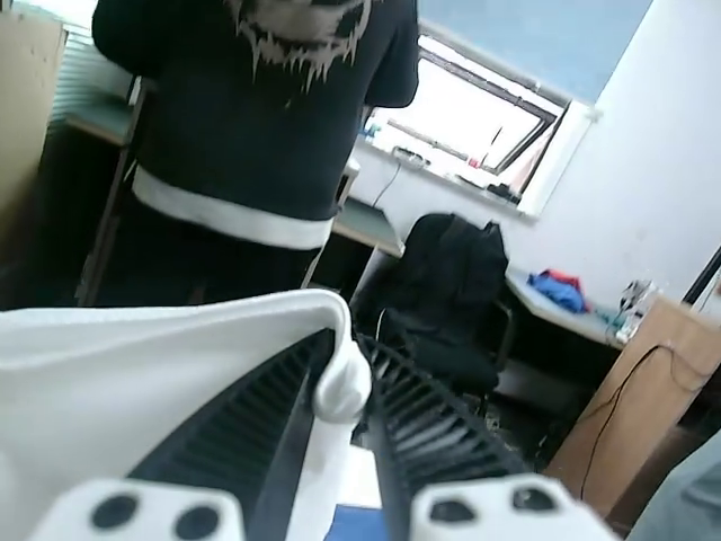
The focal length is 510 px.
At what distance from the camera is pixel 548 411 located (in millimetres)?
1957

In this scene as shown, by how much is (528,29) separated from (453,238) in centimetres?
71.4

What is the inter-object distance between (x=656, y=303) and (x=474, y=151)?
0.77 metres

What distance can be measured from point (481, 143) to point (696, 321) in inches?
33.84

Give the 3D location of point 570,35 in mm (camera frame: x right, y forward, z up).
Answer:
(647, 1667, 769)

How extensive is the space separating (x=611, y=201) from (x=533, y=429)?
915 millimetres

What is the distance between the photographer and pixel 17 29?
1.36m

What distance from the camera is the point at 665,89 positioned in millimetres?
1745

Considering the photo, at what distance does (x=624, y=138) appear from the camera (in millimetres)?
1794

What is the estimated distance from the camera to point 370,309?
1857 millimetres

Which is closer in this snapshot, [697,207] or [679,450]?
[679,450]

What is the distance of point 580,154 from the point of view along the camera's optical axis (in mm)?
1808

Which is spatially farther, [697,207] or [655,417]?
[697,207]

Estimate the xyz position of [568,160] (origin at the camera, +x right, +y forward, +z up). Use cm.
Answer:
(69.6, 181.2, 39.2)

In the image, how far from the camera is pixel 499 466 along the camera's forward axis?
0.09m

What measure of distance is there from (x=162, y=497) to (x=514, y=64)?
1.83 metres

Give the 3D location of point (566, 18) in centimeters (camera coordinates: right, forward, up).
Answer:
(62.6, 164.9, 81.6)

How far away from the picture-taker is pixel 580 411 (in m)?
1.88

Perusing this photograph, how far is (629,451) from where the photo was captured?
159.6cm

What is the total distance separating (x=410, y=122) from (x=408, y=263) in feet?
1.57

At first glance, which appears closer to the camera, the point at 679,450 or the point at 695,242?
the point at 679,450
